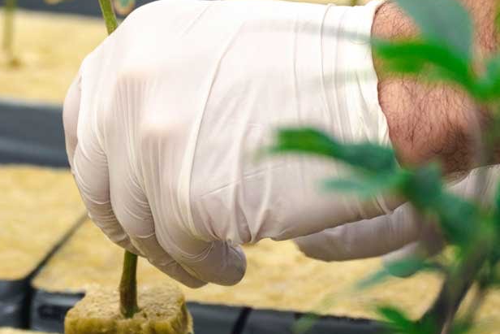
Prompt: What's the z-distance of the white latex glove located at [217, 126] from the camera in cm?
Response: Approx. 69.3 centimetres.

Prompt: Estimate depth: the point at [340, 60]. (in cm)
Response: Approx. 70.3 centimetres.

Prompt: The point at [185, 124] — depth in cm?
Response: Approx. 69.1 centimetres.

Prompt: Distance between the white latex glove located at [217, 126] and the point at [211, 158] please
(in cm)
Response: Approx. 1.3 centimetres.

